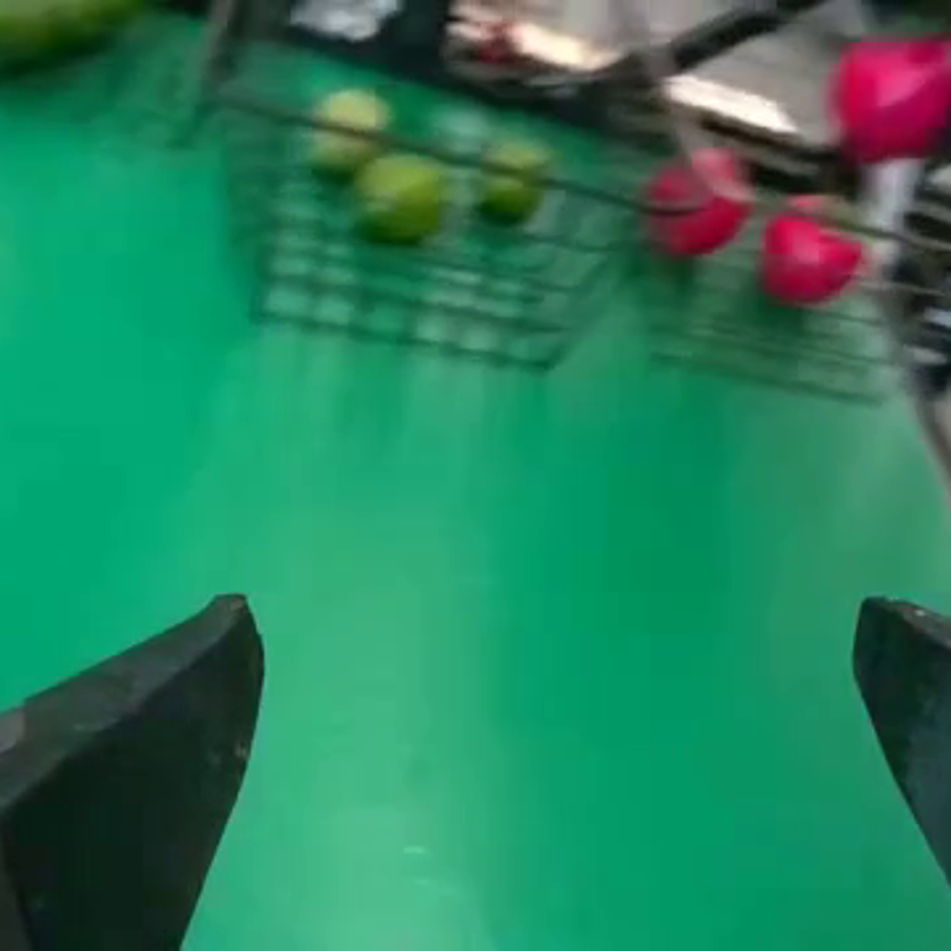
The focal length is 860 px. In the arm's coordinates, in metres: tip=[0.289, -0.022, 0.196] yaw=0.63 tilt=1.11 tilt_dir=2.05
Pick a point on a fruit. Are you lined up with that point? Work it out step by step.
Fruit: at (904, 93)
Where the gripper would land if lowered vertically: below the image
Offset right in the image ≈ 0.206 m
Offset up in the image ≈ 0.354 m
Image right, in the arm's axes = (cos(yaw), sin(yaw)) = (cos(0.63), sin(0.63)) = (0.808, 0.589)
Image up, in the arm's axes = (-sin(yaw), cos(yaw)) = (-0.589, 0.808)
Move = offset right · image right + offset up · image up = 0.206 · (0.808, 0.589) + 0.354 · (-0.589, 0.808) = (-0.042, 0.407) m
New position = tip + move = (0.289, -0.022) + (-0.042, 0.407) = (0.247, 0.385) m
Distance to move = √((-0.042)² + 0.407²) = 0.409 m
Lined up (within 0.02 m)? 0.409 ≥ 0.02, so no
